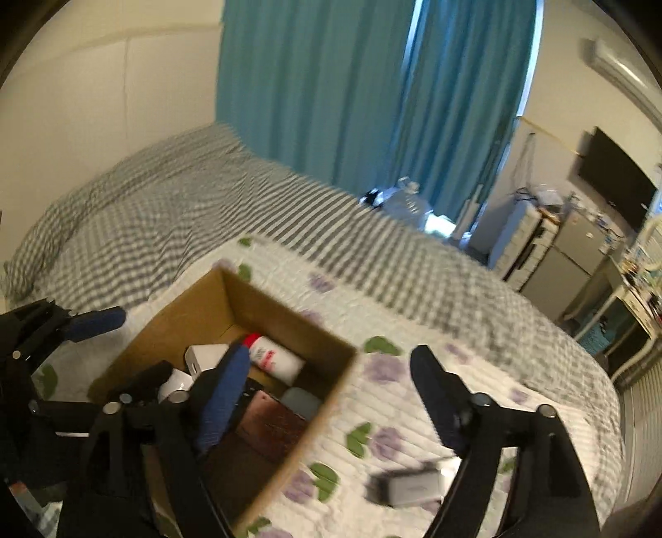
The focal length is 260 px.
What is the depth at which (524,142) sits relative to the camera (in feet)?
4.050

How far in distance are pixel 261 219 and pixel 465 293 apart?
393 mm

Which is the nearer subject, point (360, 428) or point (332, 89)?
point (360, 428)

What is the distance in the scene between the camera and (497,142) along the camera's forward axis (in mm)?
1432

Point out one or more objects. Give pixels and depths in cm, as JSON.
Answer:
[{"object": "bottle", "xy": [275, 358], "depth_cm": 27.4}, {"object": "floral quilt", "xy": [393, 327], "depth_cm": 33.6}]

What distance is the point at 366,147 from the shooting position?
5.429 ft

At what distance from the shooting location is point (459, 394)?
79 millimetres

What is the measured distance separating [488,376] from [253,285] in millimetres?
333

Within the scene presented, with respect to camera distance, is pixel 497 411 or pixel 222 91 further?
pixel 222 91

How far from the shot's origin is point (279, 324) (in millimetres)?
261

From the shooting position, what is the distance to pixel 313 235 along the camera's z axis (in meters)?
0.447

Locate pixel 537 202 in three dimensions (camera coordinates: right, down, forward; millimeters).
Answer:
(1321, -484, 1179)

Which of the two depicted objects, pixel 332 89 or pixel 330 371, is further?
pixel 332 89

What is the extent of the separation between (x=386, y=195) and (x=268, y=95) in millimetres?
957

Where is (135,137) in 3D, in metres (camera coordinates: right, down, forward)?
(-0.581, -0.419, 0.503)

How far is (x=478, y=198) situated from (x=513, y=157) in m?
0.475

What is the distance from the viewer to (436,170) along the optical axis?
184.0 centimetres

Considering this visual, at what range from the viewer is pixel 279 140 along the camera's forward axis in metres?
1.094
